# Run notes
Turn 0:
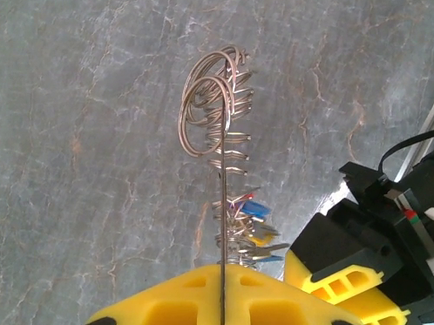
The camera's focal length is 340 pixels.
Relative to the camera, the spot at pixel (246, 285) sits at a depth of 8.0cm.
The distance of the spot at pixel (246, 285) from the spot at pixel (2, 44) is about 45.6cm.
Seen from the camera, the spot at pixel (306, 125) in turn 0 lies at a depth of 44.0cm.
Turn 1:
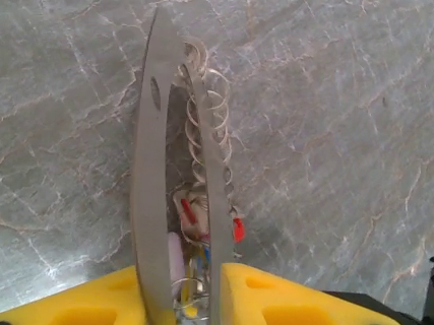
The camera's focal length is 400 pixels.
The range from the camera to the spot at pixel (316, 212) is 28.3cm.
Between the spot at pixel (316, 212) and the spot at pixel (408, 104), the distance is 13.1cm.
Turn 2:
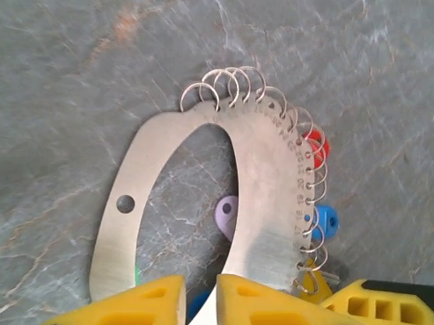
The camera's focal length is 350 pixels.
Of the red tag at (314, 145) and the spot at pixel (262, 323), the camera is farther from the red tag at (314, 145).
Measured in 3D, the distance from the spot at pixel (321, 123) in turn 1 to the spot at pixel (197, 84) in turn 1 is 10.5cm.
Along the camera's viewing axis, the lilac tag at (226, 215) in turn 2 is 20.3cm out.
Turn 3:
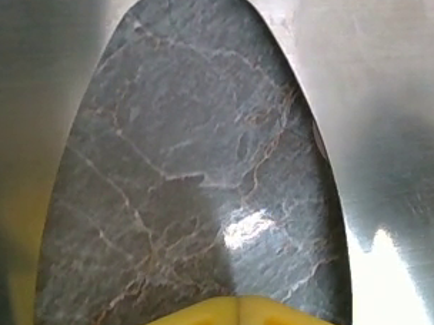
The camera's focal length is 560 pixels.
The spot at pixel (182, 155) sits 8.6cm from the camera.
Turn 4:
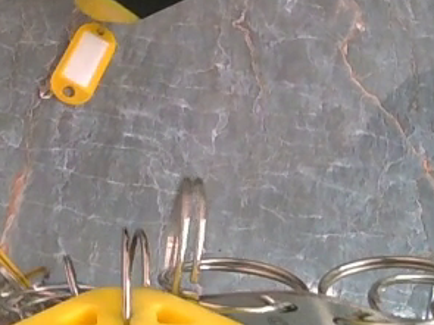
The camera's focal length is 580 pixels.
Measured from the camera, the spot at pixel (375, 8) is 38.4cm away.
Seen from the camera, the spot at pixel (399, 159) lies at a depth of 33.1cm.
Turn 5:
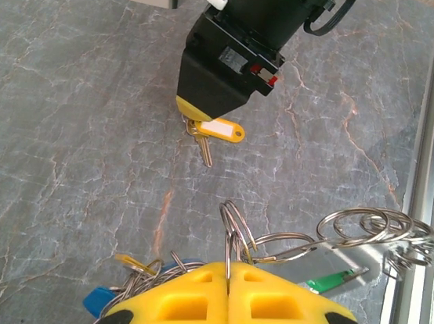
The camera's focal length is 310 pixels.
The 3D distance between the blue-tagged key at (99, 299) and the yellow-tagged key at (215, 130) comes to 16.3cm.
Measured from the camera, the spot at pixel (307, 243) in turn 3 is 9.9cm away.
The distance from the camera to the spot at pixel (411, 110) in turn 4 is 35.1cm.
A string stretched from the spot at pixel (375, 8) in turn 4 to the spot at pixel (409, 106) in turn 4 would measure 7.5cm.
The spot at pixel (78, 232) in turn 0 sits 39.5cm from the camera.
